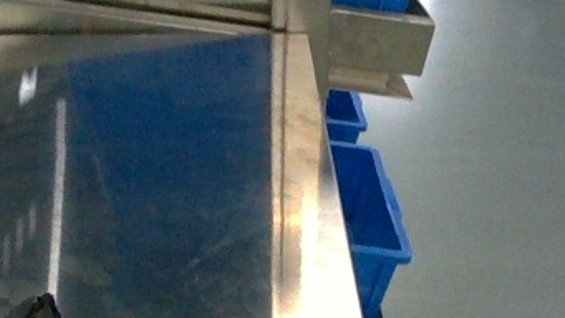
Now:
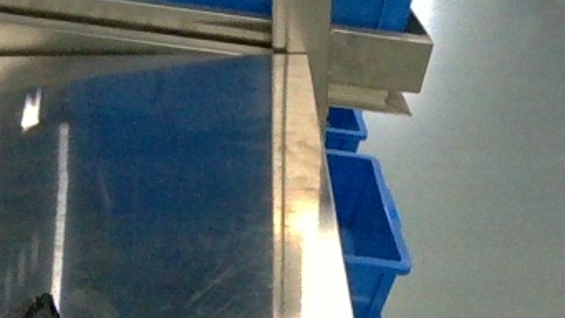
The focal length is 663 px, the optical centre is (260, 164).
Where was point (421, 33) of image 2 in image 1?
[423, 15]
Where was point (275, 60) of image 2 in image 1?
[275, 39]
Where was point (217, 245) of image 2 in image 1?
[215, 215]
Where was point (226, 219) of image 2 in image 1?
[224, 190]
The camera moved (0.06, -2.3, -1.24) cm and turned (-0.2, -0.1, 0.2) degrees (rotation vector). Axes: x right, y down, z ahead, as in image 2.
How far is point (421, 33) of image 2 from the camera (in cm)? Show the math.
Match in image 1: (423, 15)
Lens distortion: small
Without the rotation = (423, 15) rotated by (0.2, 0.1, -0.2) degrees = (424, 12)
Parallax in y = 12 - 33 = -21 px
Pixels from centre = 12 - 164 = -152 px
Depth = (focal length * move down - pixels from centre * move ahead) / parallax = (663 * (-2.3) - (-152) * (-1.24)) / (-21) = (-1524.9 - 188.48) / (-21) = -1713.38 / (-21) = 81.6 cm
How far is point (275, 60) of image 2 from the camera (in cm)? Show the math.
Match in image 1: (275, 39)
Lens distortion: small
Without the rotation = (275, 39) rotated by (0.2, 0.1, -0.2) degrees = (276, 37)
Parallax in y = 37 - 60 = -23 px
Pixels from centre = 37 - 164 = -127 px
Depth = (focal length * move down - pixels from centre * move ahead) / parallax = (663 * (-2.3) - (-127) * (-1.24)) / (-23) = (-1524.9 - 157.48) / (-23) = -1682.38 / (-23) = 73.1 cm
